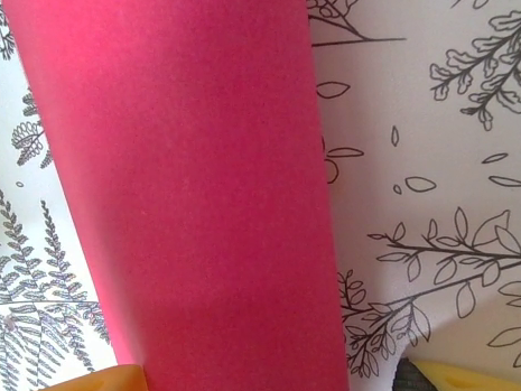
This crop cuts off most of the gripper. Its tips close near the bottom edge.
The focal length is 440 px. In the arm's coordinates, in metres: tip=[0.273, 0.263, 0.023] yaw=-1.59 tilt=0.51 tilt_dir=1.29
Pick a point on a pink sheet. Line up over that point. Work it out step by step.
Pink sheet: pixel (167, 53)
Going straight down, the gripper lands at: (274, 381)
Gap right in the picture ≈ -0.010 m
Gap up in the picture ≈ 0.066 m
Picture right, in the arm's axes = (cos(yaw), sin(yaw)) = (cos(-1.59), sin(-1.59)) = (-0.019, -1.000)
Picture up, in the arm's axes = (-sin(yaw), cos(yaw)) = (1.000, -0.019)
Move = gap right × picture right + gap up × picture up = -0.010 × (-0.019, -1.000) + 0.066 × (1.000, -0.019) = (0.066, 0.009) m
Goal = tip + move = (0.273, 0.263) + (0.066, 0.009) = (0.339, 0.272) m
Length of the move = √(0.066² + 0.009²) = 0.067 m
Already lined up (within 0.02 m)? 0.067 ≥ 0.02, so no
